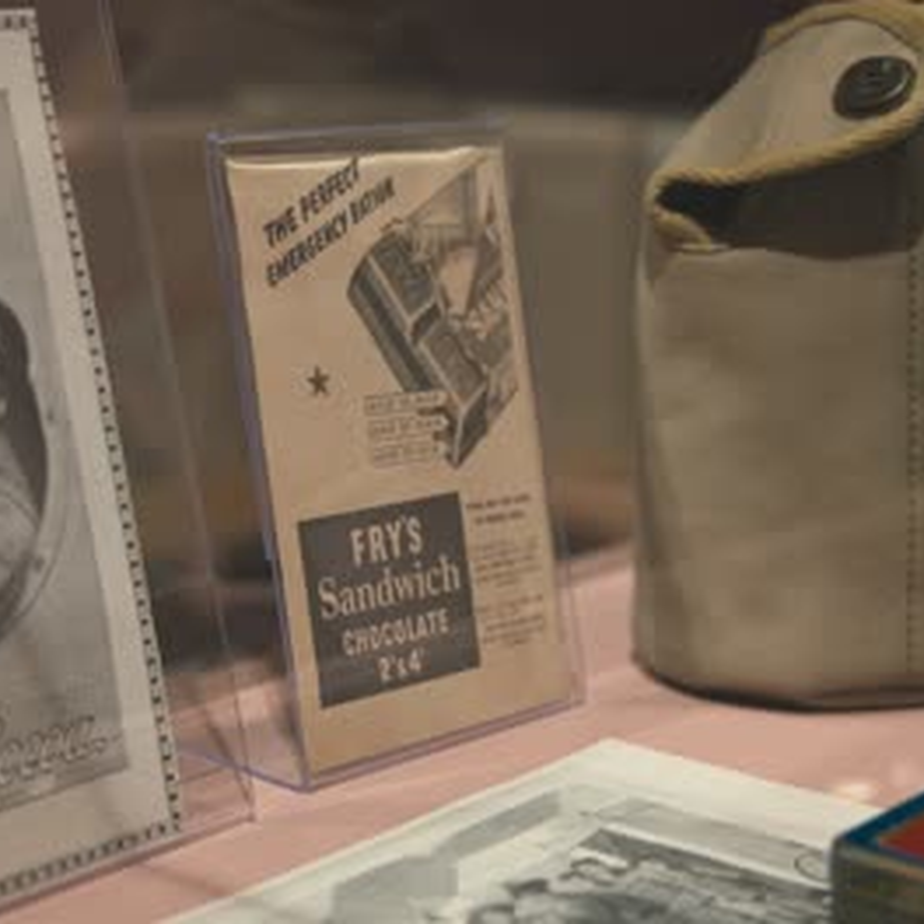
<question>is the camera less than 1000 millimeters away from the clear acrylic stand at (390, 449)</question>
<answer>yes</answer>
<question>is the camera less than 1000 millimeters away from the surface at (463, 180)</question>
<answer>yes</answer>
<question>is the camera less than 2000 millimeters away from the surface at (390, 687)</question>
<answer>yes</answer>
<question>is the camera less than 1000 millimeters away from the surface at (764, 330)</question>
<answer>yes</answer>
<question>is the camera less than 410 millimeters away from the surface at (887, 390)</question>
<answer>no</answer>
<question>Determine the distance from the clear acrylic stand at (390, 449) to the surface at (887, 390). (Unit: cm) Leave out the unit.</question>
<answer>14.1</answer>
